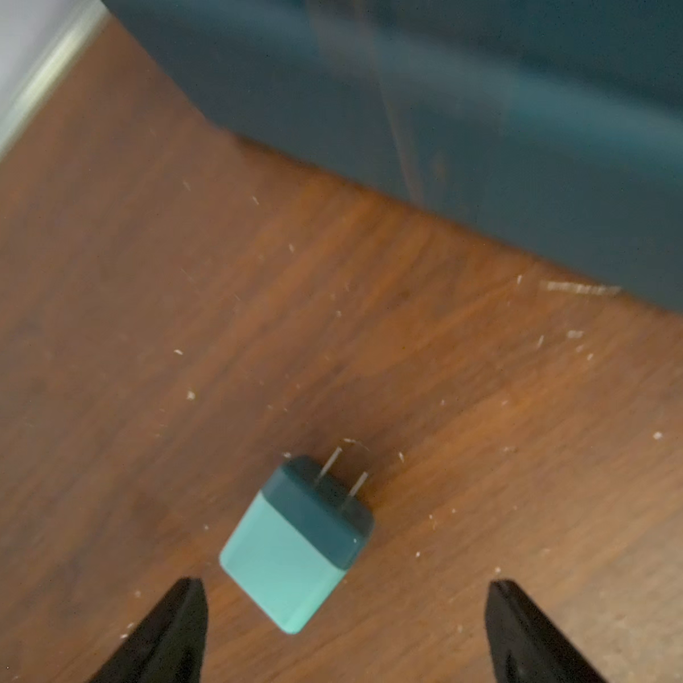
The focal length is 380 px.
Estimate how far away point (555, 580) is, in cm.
13.7
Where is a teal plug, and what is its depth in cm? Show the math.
Pixel: (304, 530)
Endpoints: (256, 495), (348, 569)
Size in the image = sqrt((348 - 256)**2 + (569 - 495)**2) = 118 px
Physical size ~ 4.0 cm
Depth = focal length * physical size / size in the image = 380 * 4.0 / 118 = 12.9 cm
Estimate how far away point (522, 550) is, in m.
0.140
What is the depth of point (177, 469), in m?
0.174
